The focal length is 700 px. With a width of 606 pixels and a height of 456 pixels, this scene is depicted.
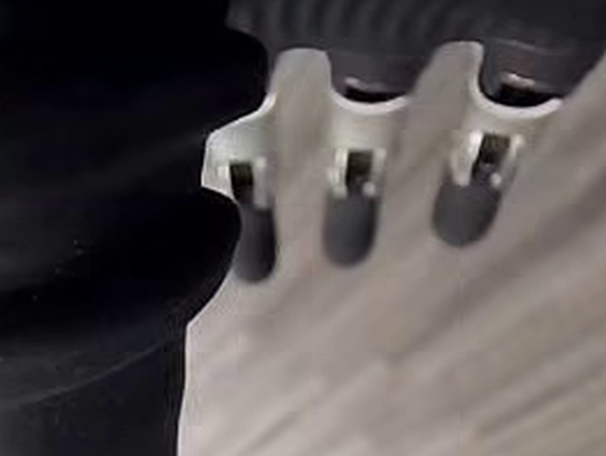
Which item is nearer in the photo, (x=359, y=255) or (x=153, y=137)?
(x=153, y=137)

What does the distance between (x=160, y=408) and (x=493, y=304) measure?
674 millimetres

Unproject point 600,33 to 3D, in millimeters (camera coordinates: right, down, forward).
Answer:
(46, -29, 115)

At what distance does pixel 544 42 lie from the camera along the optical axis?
115 mm

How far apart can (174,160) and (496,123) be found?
0.410 ft

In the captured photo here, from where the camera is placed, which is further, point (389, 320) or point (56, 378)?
point (389, 320)

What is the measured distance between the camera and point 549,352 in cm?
68.2

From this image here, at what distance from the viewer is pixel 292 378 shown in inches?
36.31

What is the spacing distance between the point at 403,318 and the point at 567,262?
7.79 inches

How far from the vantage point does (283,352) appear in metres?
0.921

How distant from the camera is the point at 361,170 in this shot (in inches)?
7.60

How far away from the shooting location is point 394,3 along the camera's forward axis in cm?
10.3

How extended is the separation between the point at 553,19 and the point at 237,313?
0.878 metres

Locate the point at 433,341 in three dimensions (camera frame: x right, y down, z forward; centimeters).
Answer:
(14.4, 12.7, 76.7)

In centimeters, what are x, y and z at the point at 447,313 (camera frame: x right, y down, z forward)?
(15.5, 9.3, 74.8)

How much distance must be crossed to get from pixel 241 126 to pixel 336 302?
0.692 meters

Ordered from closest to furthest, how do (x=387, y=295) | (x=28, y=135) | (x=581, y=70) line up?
1. (x=28, y=135)
2. (x=581, y=70)
3. (x=387, y=295)

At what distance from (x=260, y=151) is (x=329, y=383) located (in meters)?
0.745

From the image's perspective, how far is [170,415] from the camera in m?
0.074

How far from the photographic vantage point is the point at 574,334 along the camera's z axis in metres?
0.662

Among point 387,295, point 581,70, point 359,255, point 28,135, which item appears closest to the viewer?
point 28,135

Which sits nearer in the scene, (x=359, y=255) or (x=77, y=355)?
(x=77, y=355)

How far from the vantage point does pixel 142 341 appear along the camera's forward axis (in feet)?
0.201
